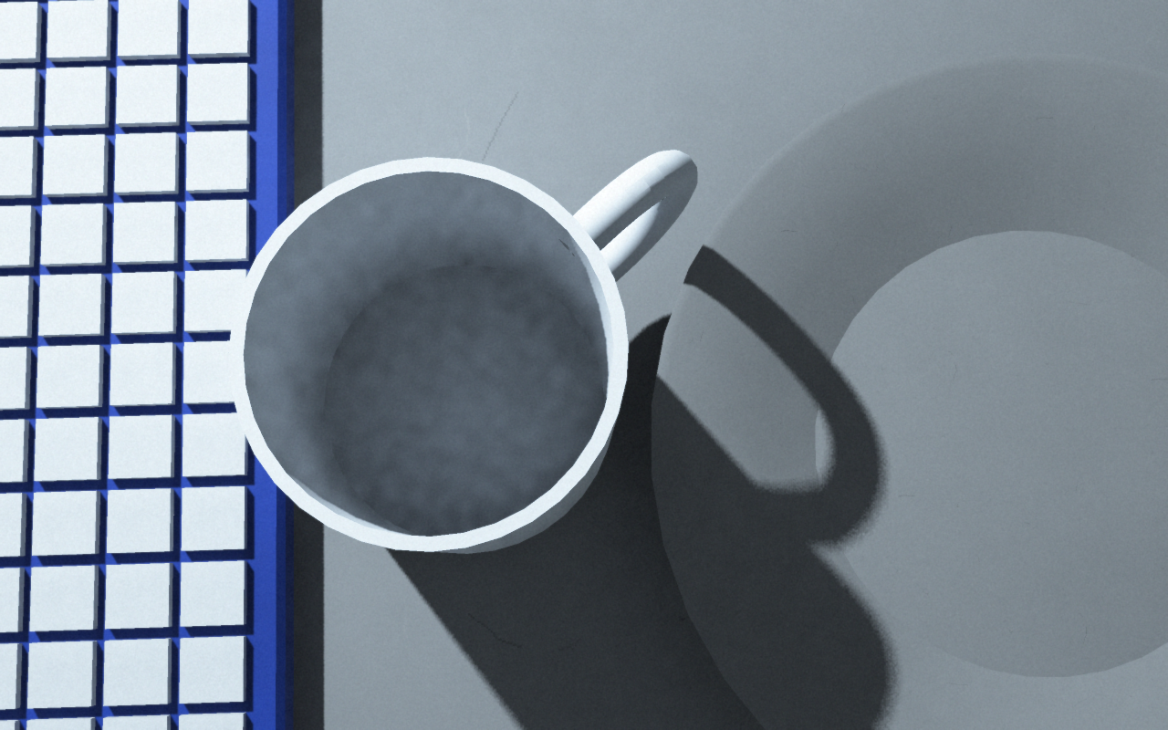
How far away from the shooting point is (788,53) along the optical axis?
37.4cm

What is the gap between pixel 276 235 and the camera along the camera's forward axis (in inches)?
10.69

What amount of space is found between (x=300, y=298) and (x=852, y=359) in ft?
0.490

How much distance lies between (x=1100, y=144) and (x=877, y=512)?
0.117 m

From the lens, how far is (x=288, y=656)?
34.1 cm

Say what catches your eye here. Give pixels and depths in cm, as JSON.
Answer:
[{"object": "mug", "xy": [443, 347], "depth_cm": 35.7}]

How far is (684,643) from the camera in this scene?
350mm

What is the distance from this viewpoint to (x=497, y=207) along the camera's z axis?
29.4 centimetres

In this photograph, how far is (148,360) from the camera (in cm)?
34.3

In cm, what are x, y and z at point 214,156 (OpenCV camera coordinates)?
(-9.9, -5.6, 35.1)

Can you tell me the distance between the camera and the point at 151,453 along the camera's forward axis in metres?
0.339

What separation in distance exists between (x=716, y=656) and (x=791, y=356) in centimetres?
8.2

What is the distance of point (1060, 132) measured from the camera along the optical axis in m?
0.358

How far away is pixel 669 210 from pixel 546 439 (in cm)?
7.3

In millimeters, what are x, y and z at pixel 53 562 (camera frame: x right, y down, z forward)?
(-136, 51, 338)
